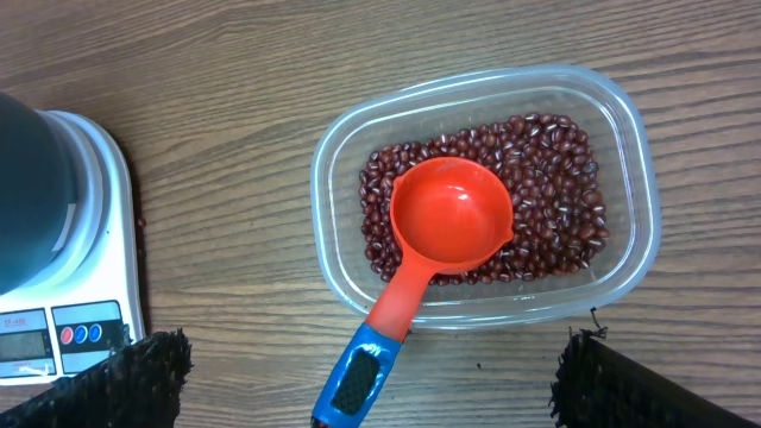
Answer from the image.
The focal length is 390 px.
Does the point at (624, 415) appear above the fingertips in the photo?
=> no
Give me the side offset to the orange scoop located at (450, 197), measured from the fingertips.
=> right: 4.0cm
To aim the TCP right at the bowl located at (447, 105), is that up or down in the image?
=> up
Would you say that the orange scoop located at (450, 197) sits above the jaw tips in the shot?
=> yes
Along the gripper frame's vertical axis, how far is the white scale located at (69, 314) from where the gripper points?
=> down: 12.8cm
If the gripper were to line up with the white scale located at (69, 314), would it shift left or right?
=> left
